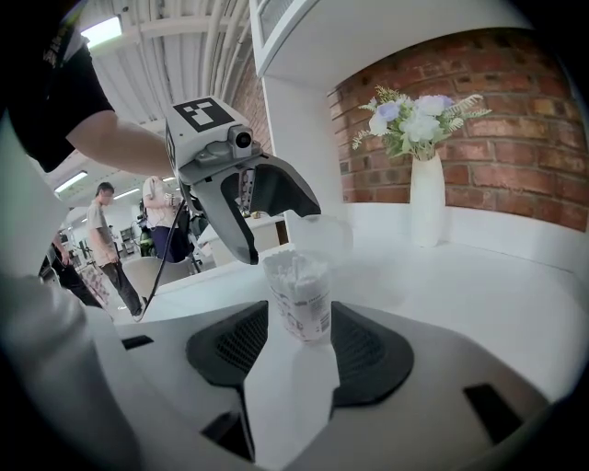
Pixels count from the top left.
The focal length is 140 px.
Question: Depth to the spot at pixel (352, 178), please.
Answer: approximately 501 millimeters

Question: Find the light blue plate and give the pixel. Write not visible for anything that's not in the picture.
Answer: not visible

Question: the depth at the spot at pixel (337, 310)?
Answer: approximately 95 millimeters

